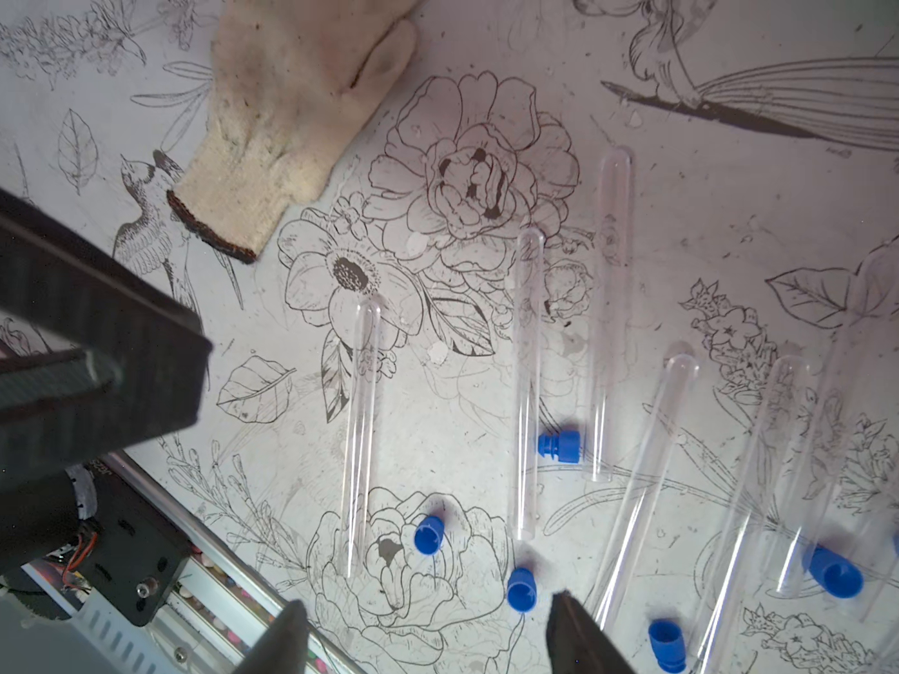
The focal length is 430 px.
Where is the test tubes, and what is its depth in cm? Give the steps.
Position in the image: (528, 374)
Endpoints: (522, 540), (530, 228)
Apparent span = sqrt((530 - 522)^2 + (540 - 228)^2) = 312 px
True span ≈ 15.5 cm
Distance = focal length * true span / apparent span = 430 * 15.5 / 312 = 21.4 cm
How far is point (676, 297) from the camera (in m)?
0.21
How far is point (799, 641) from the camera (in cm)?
21.4
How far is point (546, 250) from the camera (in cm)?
22.6
